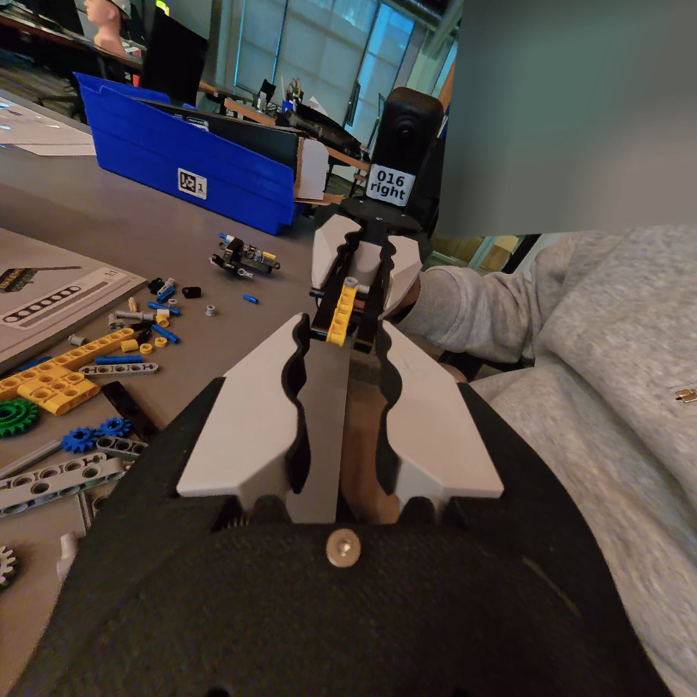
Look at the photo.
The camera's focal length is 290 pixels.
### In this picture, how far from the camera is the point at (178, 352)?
Approx. 0.218 m.

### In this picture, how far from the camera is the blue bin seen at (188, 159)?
Approx. 0.409 m.

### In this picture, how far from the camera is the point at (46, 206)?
Approx. 0.299 m.

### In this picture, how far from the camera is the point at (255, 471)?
Approx. 0.066 m.

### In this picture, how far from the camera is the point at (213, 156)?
Approx. 0.403 m.

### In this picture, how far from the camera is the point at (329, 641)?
Approx. 0.041 m.

